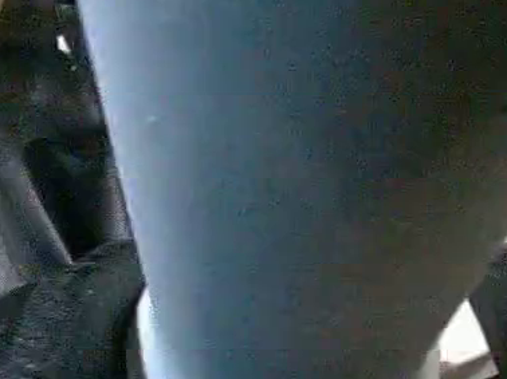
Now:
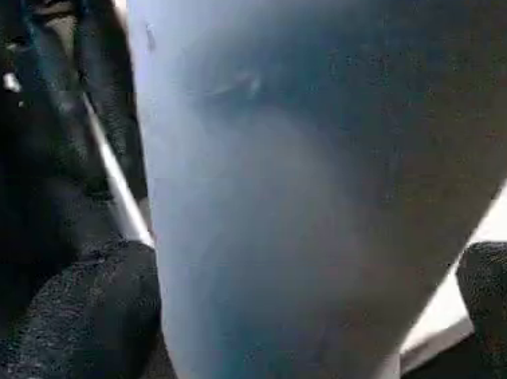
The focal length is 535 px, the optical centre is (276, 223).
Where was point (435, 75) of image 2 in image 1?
on the gripper
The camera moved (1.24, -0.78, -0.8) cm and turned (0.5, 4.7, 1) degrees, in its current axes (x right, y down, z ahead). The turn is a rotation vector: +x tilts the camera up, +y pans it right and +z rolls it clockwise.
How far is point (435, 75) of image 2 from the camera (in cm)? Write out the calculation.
In image 1: it moves with the camera, so can't triangulate
Depth by eye: about 4.3 cm
